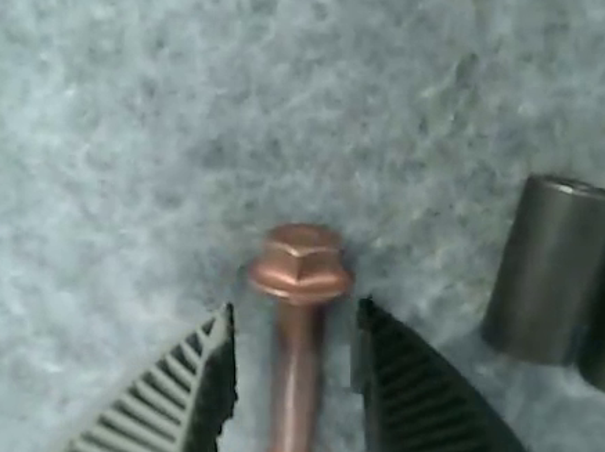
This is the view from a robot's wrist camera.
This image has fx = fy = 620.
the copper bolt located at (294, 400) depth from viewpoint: 122 millimetres.
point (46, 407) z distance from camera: 130 millimetres.
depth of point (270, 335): 126 millimetres.
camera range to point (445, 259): 124 millimetres.
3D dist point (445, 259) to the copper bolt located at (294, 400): 41 millimetres.
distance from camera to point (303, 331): 118 millimetres.
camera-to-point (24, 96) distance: 118 millimetres.
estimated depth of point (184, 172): 121 millimetres.
